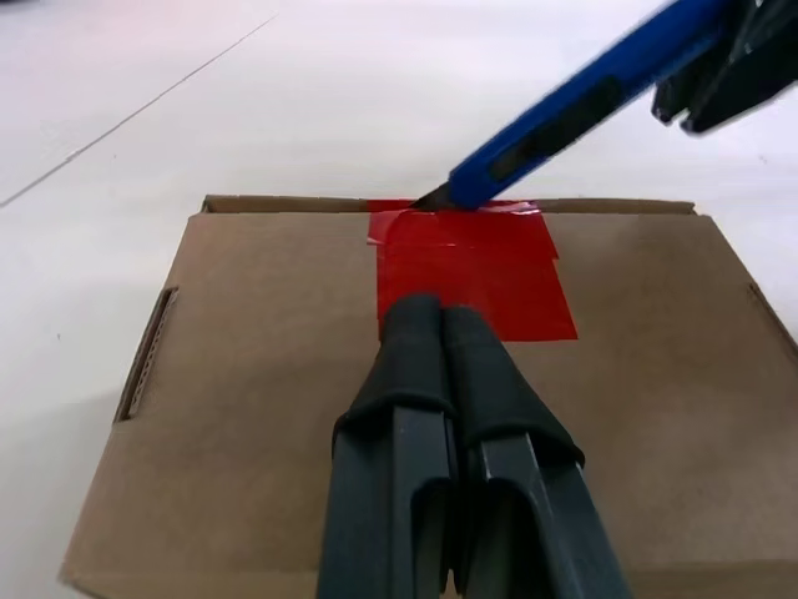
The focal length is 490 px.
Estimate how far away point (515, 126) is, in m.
0.139
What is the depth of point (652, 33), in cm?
12.0
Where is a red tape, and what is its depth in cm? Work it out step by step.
Position in the image: (468, 268)
Edges: (376, 270), (556, 271)
Apparent size = sqrt((556 - 376)^2 + (271 - 270)^2) = 180 px
Actual size ≈ 4.7 cm
Depth = focal length * actual size / apparent size = 490 * 4.7 / 180 = 12.8 cm
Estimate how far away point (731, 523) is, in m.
0.087
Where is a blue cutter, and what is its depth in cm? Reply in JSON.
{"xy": [586, 106], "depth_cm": 13.2}
